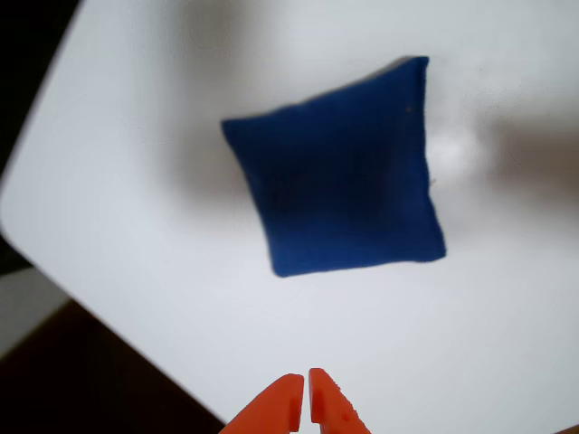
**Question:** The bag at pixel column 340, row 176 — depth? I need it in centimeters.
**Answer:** 20.2 centimeters.

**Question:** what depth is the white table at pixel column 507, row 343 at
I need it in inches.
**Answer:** 8.9 inches.

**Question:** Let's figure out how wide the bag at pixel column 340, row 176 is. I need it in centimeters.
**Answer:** 11.2 centimeters.

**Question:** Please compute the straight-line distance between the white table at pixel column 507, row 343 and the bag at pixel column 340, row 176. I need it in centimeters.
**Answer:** 17.3 centimeters.

